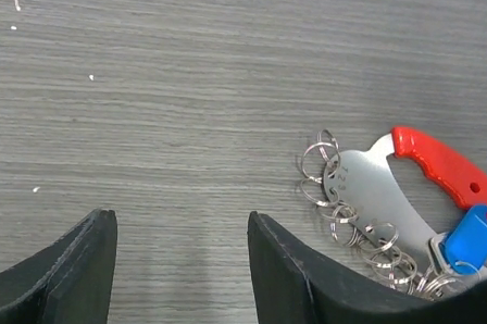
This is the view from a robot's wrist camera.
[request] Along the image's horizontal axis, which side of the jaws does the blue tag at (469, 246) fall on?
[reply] Right
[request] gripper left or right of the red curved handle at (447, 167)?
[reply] Left
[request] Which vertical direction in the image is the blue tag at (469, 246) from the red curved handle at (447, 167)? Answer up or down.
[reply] Down
